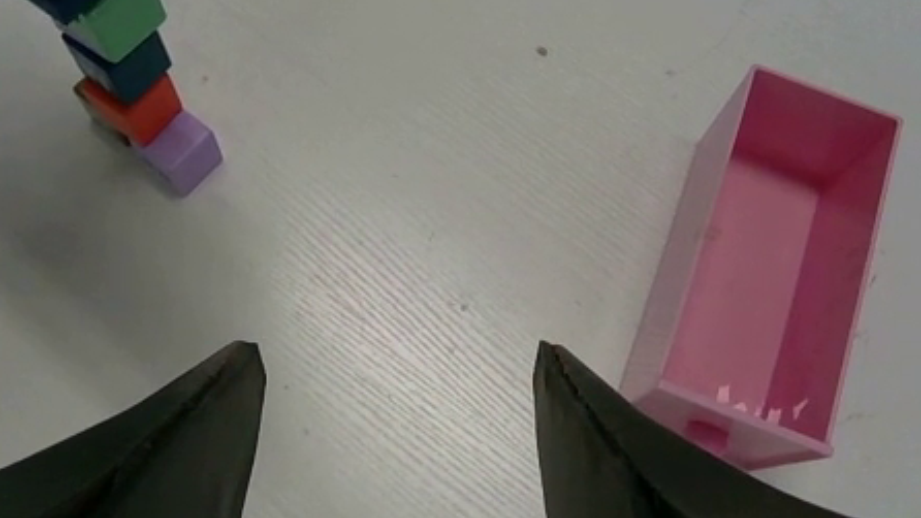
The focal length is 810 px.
From the image, the width of the lilac block at (180, 153) is estimated at 1.3 in.
In the comparison between the green stepped block at (126, 15) and the pink tray, the closer to the camera is the green stepped block.
The scene depth at the lilac block at (180, 153) is 15.5 in.
